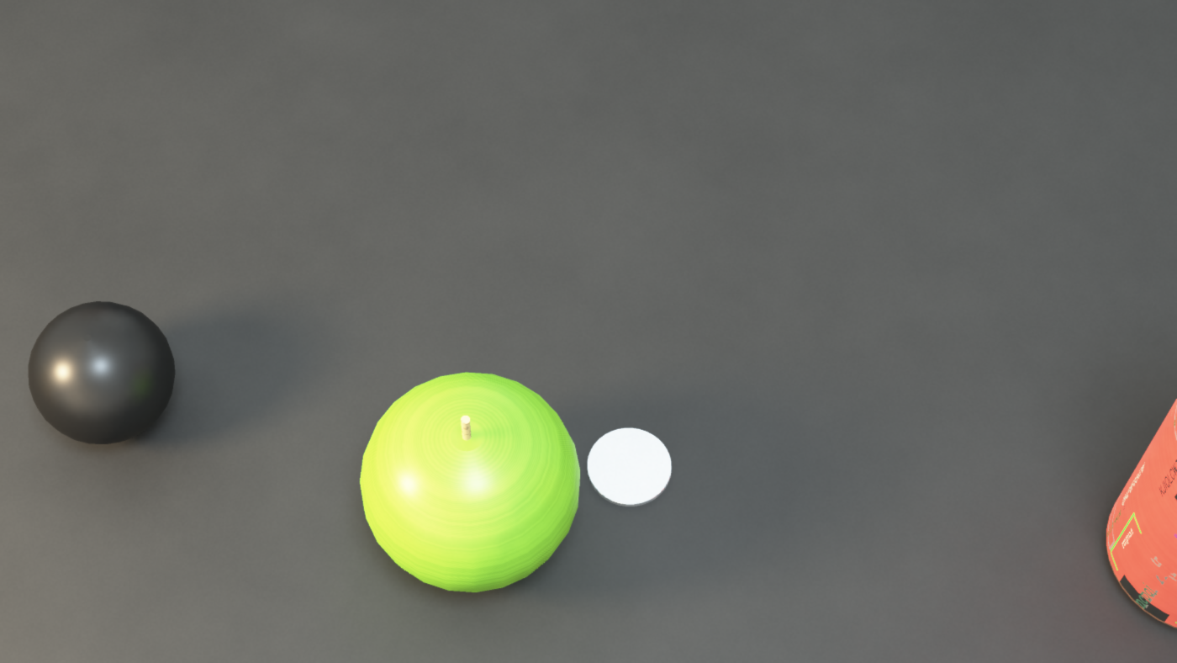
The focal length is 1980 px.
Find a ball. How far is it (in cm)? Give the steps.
Pixel: (101, 373)
Edge pixels: (28, 372), (175, 372)
Apparent size = 175 − 28 = 147 px
True size ≈ 4.2 cm
Depth = focal length × true size / apparent size = 1980 × 4.2 / 147 = 56.6 cm
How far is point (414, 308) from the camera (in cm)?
63.0
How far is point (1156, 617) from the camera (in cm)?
57.7
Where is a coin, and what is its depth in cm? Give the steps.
Pixel: (629, 467)
Edge pixels: (629, 428), (629, 506)
Apparent size = 506 − 428 = 78 px
True size ≈ 2.5 cm
Depth = focal length × true size / apparent size = 1980 × 2.5 / 78 = 63.5 cm
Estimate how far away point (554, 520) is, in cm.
55.1
